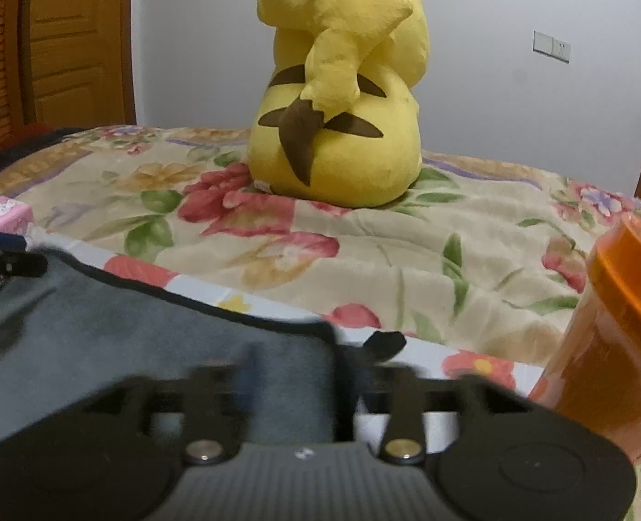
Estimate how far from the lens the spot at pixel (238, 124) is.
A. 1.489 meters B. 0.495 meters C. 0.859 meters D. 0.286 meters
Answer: A
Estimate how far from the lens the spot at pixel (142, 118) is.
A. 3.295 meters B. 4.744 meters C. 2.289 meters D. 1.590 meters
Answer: D
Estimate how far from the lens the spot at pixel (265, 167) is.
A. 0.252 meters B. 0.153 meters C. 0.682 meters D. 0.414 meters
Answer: D
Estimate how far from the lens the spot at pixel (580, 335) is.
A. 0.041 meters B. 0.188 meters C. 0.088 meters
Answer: C
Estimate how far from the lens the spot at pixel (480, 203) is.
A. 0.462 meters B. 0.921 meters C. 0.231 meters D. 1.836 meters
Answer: A
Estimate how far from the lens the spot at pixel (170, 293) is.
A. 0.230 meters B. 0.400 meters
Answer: A
